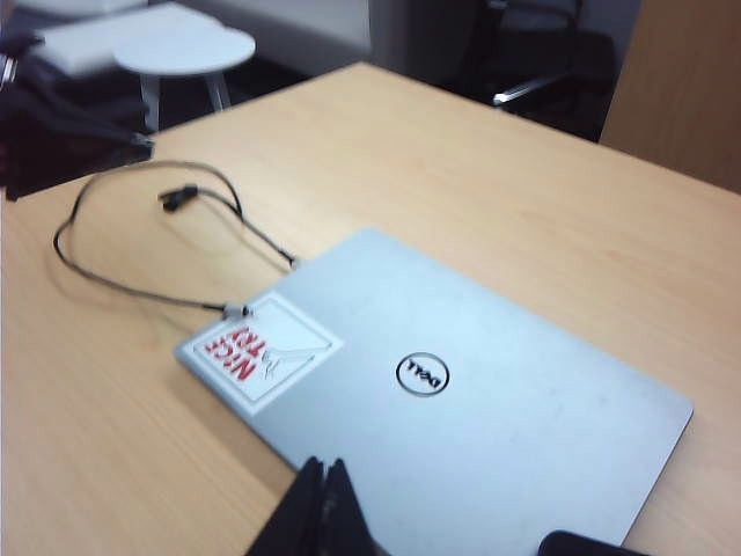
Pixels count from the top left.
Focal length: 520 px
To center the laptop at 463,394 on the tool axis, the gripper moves 7 cm right and 19 cm down.
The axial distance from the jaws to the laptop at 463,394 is 22 cm.
